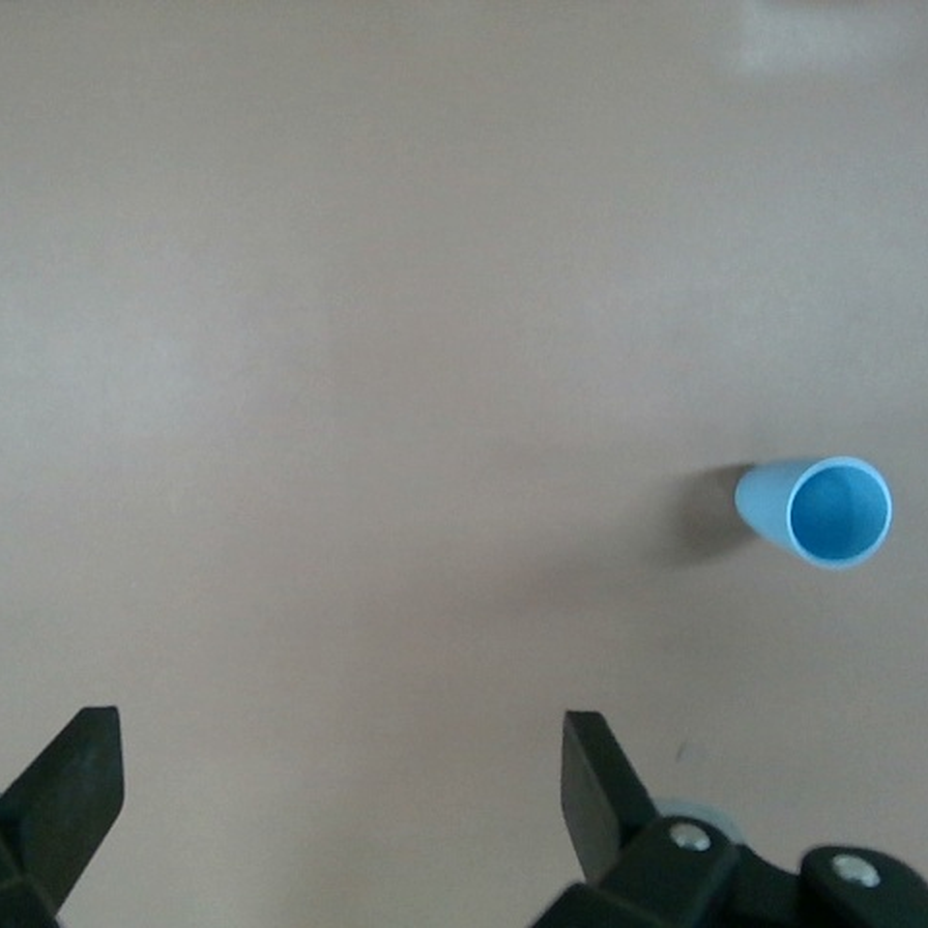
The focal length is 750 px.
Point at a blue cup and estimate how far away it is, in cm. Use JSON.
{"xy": [822, 507], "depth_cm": 60.4}
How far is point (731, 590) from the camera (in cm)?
65.0
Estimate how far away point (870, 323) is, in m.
0.629
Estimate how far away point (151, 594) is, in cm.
63.7
